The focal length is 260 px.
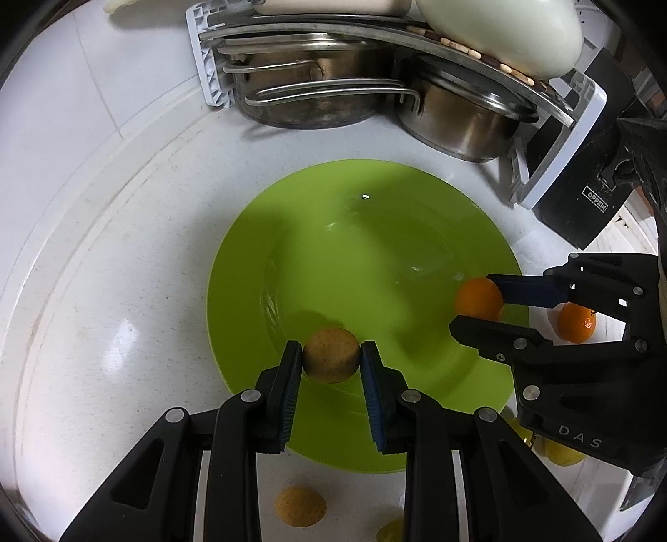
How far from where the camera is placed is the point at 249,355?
0.14m

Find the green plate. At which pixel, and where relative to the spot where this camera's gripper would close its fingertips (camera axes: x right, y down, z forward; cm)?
(375,217), offset (3.5, -8.5, 6.0)

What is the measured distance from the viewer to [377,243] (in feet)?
0.59

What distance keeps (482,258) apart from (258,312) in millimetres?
164

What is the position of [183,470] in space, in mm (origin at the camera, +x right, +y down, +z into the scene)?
(-40, 51, 47)

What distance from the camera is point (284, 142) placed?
0.24m

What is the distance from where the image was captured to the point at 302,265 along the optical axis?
17.2 centimetres

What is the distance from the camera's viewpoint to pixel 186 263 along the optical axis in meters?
0.18

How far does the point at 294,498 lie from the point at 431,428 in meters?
0.10

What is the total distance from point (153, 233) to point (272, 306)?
0.460 feet

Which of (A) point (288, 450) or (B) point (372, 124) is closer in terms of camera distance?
(A) point (288, 450)

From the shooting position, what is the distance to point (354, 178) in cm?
19.3

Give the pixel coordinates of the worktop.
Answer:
(104, 250)

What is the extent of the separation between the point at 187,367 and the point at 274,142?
0.23 meters

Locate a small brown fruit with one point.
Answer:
(330, 355)

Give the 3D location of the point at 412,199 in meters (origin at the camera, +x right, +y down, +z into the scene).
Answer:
(0.066, -0.068, 0.192)

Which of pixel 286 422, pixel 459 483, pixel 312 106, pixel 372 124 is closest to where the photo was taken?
pixel 286 422

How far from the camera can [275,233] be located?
0.17 m

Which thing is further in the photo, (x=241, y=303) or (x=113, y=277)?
(x=113, y=277)

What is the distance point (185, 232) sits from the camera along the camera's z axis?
188mm
